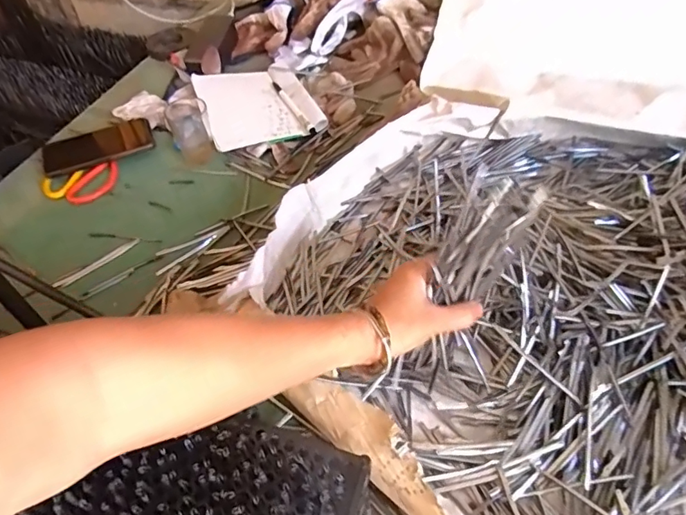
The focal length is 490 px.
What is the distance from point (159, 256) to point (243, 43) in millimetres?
518

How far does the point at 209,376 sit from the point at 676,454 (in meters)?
0.380

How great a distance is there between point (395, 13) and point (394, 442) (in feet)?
2.398

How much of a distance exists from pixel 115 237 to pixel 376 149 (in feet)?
1.191

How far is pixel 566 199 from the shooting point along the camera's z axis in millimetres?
626

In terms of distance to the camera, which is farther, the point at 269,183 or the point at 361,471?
the point at 269,183

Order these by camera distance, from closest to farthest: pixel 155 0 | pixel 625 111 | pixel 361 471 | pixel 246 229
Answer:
1. pixel 361 471
2. pixel 246 229
3. pixel 625 111
4. pixel 155 0

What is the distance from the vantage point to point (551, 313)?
1.610ft

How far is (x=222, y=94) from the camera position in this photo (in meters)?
0.805

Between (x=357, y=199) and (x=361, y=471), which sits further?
(x=357, y=199)

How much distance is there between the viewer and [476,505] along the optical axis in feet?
1.350

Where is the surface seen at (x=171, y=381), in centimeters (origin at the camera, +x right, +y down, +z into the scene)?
(-9.6, 6.9, 26.8)

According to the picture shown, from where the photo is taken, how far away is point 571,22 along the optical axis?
847 millimetres

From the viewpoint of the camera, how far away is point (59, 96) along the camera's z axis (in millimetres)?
1071

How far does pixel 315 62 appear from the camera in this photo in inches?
34.17

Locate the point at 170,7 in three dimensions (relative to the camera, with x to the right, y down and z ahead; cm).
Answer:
(-42.5, -61.2, 118.0)

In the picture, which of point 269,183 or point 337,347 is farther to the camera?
point 269,183

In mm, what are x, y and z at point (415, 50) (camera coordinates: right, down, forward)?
(119, -345, 826)

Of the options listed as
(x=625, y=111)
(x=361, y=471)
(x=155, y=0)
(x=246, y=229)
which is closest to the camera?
(x=361, y=471)

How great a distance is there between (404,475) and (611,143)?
1.776 feet

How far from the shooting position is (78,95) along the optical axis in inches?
42.32

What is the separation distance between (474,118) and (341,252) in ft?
0.848

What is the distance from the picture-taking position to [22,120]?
1158mm
